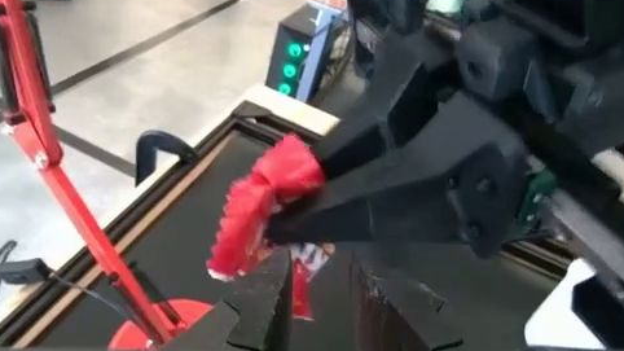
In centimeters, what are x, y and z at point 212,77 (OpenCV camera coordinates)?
(-61.8, -60.8, 259.7)

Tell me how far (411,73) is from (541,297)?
2.102ft

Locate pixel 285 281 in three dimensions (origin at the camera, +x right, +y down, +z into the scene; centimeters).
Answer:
(-0.5, 2.1, 8.2)

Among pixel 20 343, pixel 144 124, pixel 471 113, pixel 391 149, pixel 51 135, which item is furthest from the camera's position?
pixel 144 124

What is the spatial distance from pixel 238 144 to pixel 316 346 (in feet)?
1.252

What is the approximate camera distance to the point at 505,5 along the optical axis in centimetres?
14.7

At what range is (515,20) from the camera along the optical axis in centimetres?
14.5

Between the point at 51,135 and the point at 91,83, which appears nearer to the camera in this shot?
the point at 51,135

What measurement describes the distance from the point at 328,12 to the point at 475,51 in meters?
1.639

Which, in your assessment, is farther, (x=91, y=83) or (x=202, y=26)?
(x=202, y=26)

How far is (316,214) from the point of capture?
14.0 centimetres

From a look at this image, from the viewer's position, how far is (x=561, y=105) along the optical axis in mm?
134

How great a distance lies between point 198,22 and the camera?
3.123 metres

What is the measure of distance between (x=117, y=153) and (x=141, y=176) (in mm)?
1338

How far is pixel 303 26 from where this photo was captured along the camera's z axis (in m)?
2.209

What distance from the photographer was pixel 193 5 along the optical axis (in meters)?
3.338

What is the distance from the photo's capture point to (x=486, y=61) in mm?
137

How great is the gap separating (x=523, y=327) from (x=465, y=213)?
55.3cm

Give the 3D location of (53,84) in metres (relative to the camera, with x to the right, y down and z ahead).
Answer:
(-1.356, -0.476, 2.129)

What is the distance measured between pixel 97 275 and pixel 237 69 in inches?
95.19

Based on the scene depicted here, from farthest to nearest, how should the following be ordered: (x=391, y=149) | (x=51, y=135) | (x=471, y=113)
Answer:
(x=51, y=135) > (x=391, y=149) > (x=471, y=113)

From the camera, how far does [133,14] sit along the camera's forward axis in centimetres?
296.5

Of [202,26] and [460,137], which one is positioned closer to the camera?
[460,137]
